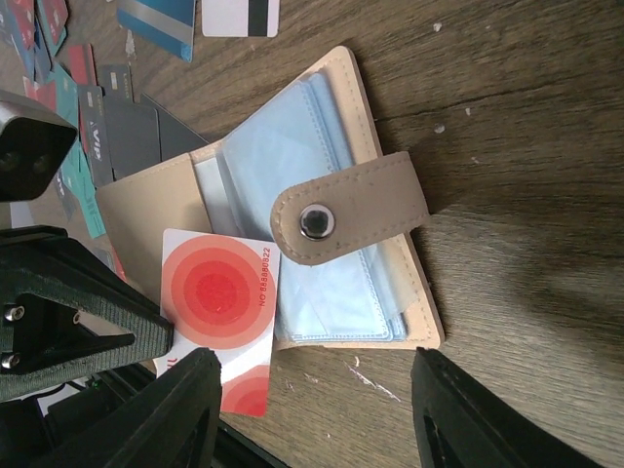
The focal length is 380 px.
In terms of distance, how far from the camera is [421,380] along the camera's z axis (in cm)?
9.1

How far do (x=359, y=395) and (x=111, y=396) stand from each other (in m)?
0.402

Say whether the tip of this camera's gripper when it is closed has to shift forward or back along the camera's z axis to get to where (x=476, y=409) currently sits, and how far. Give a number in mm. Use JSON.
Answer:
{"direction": "back", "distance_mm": 31}

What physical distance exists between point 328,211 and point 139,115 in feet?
0.649

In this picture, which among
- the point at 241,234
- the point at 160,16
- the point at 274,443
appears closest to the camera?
the point at 241,234

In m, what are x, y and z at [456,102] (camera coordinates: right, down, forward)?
(0.041, -0.036, 0.105)

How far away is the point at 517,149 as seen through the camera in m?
0.097

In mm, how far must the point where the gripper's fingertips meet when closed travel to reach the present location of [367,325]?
45

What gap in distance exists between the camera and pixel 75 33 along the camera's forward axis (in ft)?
0.969

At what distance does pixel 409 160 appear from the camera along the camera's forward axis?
0.112m

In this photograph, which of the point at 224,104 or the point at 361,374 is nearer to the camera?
the point at 361,374

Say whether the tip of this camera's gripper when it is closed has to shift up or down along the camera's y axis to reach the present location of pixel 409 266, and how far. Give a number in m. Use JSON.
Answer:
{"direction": "up", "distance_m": 0.024}

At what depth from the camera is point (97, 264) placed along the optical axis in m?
0.183

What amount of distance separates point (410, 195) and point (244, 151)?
0.265 ft

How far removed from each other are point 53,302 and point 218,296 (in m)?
0.082

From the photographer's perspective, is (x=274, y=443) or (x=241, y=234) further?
(x=274, y=443)

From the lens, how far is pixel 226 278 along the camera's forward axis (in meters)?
0.170

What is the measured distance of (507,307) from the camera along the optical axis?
0.356 ft

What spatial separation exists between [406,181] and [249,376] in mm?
121

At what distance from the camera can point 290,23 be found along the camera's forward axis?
0.461 feet

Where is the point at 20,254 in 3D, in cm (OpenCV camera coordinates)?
(-12.2, 0.9, 15.8)

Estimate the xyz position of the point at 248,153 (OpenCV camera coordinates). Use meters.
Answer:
(-0.026, -0.034, 0.160)

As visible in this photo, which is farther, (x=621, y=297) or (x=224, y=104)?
(x=224, y=104)

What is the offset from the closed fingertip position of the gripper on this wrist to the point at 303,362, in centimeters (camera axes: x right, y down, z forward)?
(-0.5, 2.7, 8.8)

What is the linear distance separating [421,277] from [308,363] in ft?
0.275

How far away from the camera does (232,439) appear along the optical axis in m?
0.270

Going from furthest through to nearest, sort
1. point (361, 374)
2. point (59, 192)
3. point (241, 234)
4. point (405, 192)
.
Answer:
1. point (59, 192)
2. point (241, 234)
3. point (361, 374)
4. point (405, 192)
